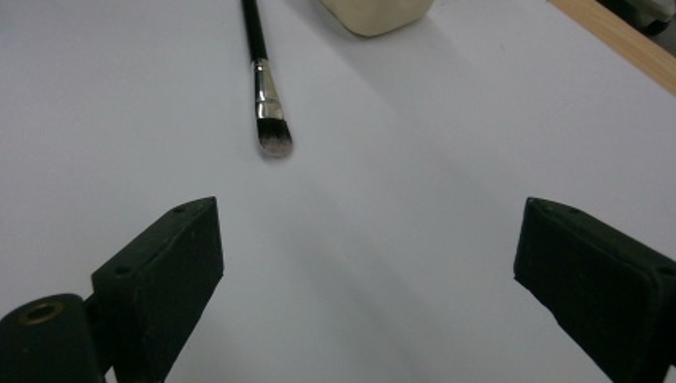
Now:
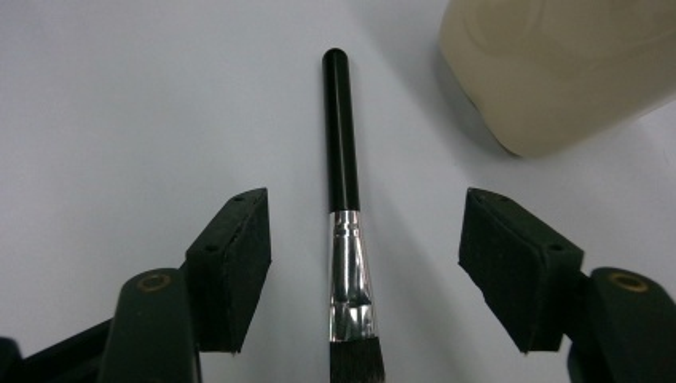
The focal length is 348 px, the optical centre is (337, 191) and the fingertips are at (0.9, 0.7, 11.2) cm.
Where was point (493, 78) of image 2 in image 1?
out of view
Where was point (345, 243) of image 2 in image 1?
[260, 75]
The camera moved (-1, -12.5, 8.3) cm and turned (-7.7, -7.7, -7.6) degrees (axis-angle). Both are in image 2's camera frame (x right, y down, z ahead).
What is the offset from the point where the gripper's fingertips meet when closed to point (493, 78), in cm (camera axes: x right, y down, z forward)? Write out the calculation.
Same point in image 1: out of view, so can't triangulate
Estimated depth ≈ 13.4 cm
Right of the camera = (x - centre x) × depth / focal length = (493 - 337) × 13.4 / 348 = 6.0 cm
Down from the camera = (y - centre y) × depth / focal length = (78 - 191) × 13.4 / 348 = -4.4 cm
From the fingertips = (right, down, depth) - fingertips = (6.0, -4.4, 13.4) - (0.9, 0.7, 11.2) = (5.1, -5.1, 2.2) cm
If I closed now, would that point be between the fingertips? no
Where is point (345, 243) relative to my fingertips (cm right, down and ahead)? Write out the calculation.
Same point in image 1: (260, 75)
Lens distortion: small
Without the rotation = (260, 75) rotated by (7.7, 7.7, 7.6) degrees = (325, 16)
Parallax in y = 16 - 243 = -227 px
Pixels from centre = 16 - 191 = -175 px
Depth = (focal length × move down - pixels from centre × move ahead) / parallax = (348 × (-12.5) - (-175) × 8.3) / (-227) = (-4350 - (-1452.5)) / (-227) = -2897.5 / (-227) = 12.8 cm
Right of the camera = (x - centre x) × depth / focal length = (345 - 337) × 12.8 / 348 = 0.3 cm
Down from the camera = (y - centre y) × depth / focal length = (243 - 191) × 12.8 / 348 = 1.9 cm
From the fingertips = (right, down, depth) - fingertips = (0.3, 1.9, 12.8) - (0.9, 0.7, 11.2) = (-0.6, 1.2, 1.6) cm
If I closed now, would that point be between the fingertips? maybe
